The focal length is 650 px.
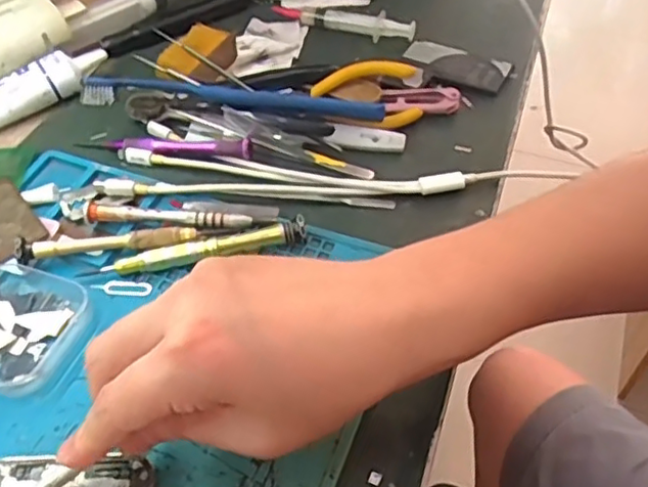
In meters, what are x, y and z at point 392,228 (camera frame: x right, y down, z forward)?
(0.040, -0.009, 0.376)

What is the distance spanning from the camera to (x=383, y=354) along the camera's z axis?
0.23 meters

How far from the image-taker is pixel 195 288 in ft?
0.77

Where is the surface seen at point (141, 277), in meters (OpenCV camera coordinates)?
(-0.099, 0.018, 0.352)

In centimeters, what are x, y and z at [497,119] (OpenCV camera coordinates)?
(11.6, -8.3, 43.7)

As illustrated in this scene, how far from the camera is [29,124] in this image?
17.54 inches

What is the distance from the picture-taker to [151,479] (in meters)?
0.27

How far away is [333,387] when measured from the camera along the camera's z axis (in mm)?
232

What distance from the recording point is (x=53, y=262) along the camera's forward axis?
1.164 ft

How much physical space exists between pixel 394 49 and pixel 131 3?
7.91 inches

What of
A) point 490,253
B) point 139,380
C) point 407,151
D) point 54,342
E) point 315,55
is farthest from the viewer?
point 315,55

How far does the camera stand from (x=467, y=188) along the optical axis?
15.14 inches

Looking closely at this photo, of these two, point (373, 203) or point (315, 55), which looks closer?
point (373, 203)

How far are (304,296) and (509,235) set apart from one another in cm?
8.7

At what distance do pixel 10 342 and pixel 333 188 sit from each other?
0.19 m

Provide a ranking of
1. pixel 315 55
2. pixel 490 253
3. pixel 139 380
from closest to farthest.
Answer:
1. pixel 139 380
2. pixel 490 253
3. pixel 315 55

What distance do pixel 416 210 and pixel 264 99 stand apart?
119mm

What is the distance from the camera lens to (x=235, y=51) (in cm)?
47.3

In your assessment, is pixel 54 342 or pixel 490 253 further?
pixel 54 342

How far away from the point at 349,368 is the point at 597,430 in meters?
0.40

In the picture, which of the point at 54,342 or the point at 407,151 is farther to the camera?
the point at 407,151

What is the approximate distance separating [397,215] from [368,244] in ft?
0.11

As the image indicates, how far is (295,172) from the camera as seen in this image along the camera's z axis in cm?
39.5
